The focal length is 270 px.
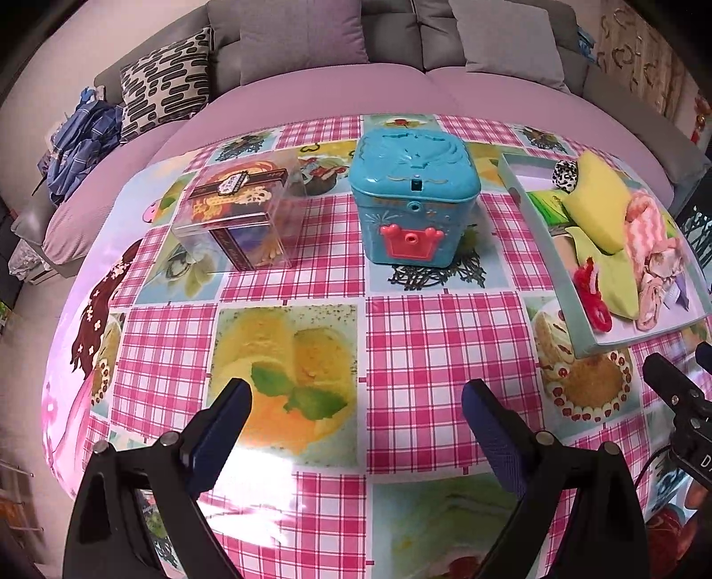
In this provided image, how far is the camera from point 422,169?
142 mm

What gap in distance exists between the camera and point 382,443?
6.04 inches

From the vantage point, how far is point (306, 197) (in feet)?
0.862

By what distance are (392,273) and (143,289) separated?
26.3 cm

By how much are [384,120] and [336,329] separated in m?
0.341

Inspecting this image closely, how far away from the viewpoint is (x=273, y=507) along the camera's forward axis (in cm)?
13.5

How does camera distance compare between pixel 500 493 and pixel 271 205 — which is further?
pixel 271 205

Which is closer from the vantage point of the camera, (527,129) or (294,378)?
(294,378)

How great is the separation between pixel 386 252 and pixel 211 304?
0.503 feet

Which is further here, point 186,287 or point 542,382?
point 186,287

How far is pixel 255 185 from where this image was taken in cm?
19.1

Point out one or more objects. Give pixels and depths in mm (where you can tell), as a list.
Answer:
- blue box (411,196): 143 mm
- clear plastic box (240,214)
- pink checked cloth (644,231)

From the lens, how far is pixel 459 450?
0.475 ft

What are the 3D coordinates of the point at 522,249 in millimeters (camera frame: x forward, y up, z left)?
(213, 52, -154)

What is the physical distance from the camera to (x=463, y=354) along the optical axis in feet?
0.575

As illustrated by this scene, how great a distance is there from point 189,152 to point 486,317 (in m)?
0.563

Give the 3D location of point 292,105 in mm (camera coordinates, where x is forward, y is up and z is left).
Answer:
(447, 419, 131)

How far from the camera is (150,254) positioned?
0.261m
